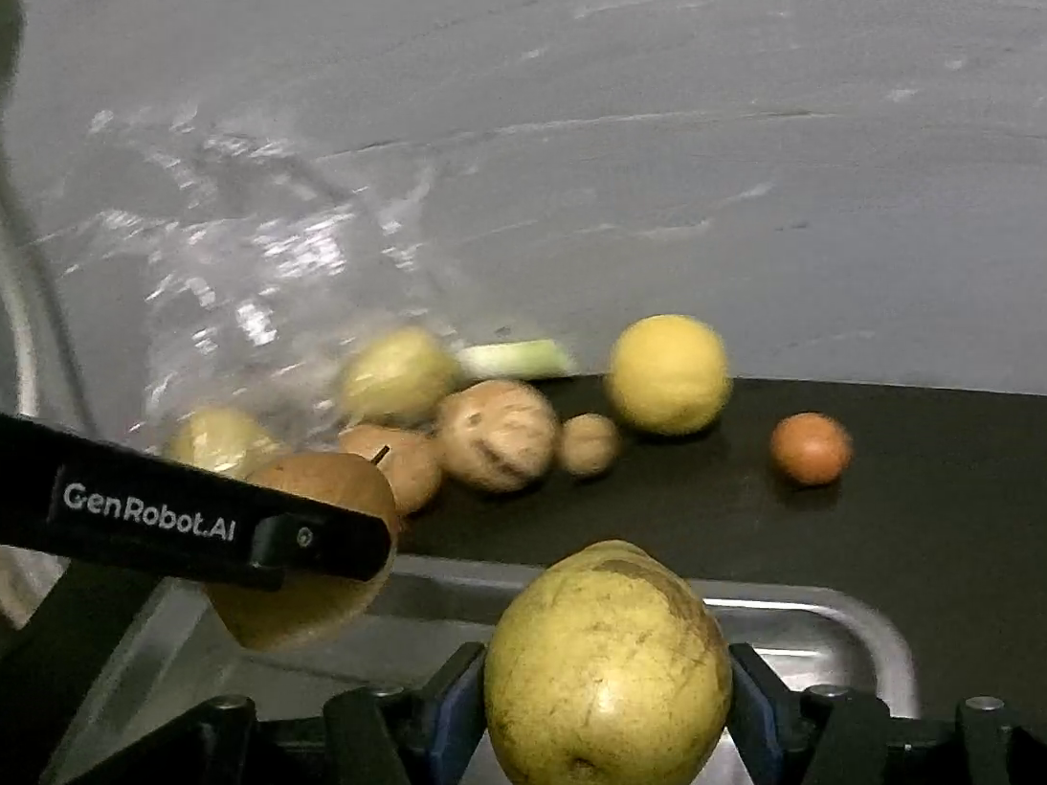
[request] the lemon seen at (665, 383), width
[cm] Return JSON.
[reply] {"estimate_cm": 5.8}
[request] how far between the metal tray seen at (176, 659) and the lemon seen at (665, 383)
[cm] Return JSON.
[reply] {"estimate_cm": 25.7}
[request] Depth of the lemon seen at (665, 383) from the viewer? [cm] Return JSON.
[reply] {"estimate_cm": 32.6}
